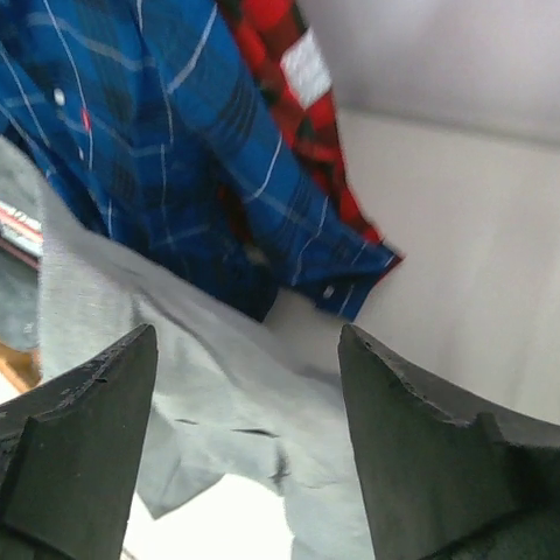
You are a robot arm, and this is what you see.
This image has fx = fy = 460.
What is the projected distance from the fingertips to the blue plaid shirt at 130,98 along the approach direction?
32.8cm
How far must the arm move sideways so the gripper is aligned with the blue plaid shirt at 130,98?
11.3cm left
